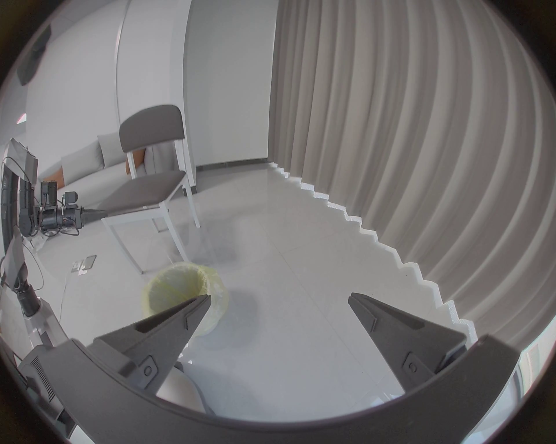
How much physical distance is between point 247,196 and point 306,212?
23.99 inches

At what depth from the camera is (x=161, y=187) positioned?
538mm

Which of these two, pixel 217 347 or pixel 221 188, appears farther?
pixel 221 188

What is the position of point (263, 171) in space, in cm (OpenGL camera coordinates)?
(-22.6, 77.4, -220.9)

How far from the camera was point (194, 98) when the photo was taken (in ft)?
4.600

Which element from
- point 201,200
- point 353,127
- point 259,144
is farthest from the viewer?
point 259,144

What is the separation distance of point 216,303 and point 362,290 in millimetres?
692

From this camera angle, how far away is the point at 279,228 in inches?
42.67

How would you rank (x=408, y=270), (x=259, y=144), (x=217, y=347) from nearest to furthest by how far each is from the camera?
1. (x=217, y=347)
2. (x=408, y=270)
3. (x=259, y=144)

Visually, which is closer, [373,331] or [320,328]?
[373,331]

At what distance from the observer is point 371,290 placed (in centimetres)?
67.3

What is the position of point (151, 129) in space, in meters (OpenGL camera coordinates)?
(-0.675, 0.500, -0.571)

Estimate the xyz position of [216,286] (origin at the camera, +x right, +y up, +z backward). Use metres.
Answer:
(-0.203, -0.211, -0.452)

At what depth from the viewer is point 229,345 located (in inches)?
18.12

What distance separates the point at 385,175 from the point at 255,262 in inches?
39.47

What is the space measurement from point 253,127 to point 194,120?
33.52 inches

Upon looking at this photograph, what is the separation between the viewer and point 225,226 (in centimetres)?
107.7

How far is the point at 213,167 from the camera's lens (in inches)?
82.56

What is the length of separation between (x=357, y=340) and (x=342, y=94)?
1.651 m

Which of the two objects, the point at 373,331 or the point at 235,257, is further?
the point at 235,257

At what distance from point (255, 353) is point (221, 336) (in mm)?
151

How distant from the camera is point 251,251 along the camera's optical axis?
88.8 centimetres

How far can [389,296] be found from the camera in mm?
632
